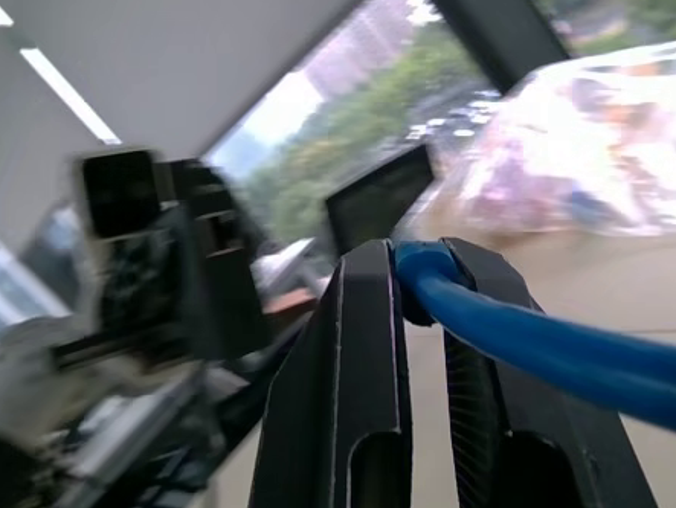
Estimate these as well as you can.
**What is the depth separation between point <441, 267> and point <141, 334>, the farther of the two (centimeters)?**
About 18.3cm.

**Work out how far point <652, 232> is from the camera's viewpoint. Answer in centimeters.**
About 39.3cm.

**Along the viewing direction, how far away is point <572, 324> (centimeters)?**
About 5.8cm.

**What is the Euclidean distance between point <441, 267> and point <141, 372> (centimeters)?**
About 23.2cm.

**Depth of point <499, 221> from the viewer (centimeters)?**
About 51.1cm.

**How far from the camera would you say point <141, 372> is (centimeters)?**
About 28.4cm.

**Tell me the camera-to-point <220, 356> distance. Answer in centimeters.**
About 20.3cm.

